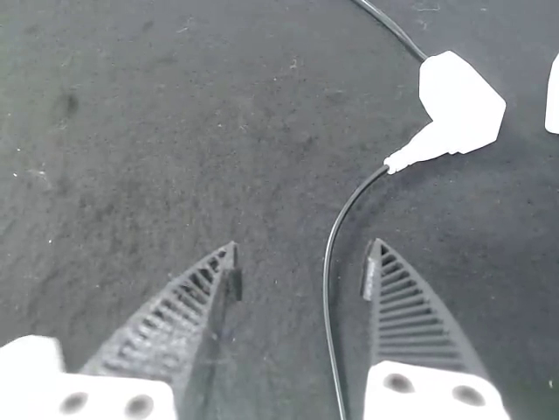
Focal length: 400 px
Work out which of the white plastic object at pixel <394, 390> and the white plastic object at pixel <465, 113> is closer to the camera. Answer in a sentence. Out of the white plastic object at pixel <394, 390> and the white plastic object at pixel <465, 113>, closest to the camera is the white plastic object at pixel <394, 390>.
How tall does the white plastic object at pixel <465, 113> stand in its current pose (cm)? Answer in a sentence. The white plastic object at pixel <465, 113> rises 2.3 centimeters from the floor.
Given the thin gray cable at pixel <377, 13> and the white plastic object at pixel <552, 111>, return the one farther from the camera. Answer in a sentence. Between the thin gray cable at pixel <377, 13> and the white plastic object at pixel <552, 111>, the more distant from the lens is the thin gray cable.
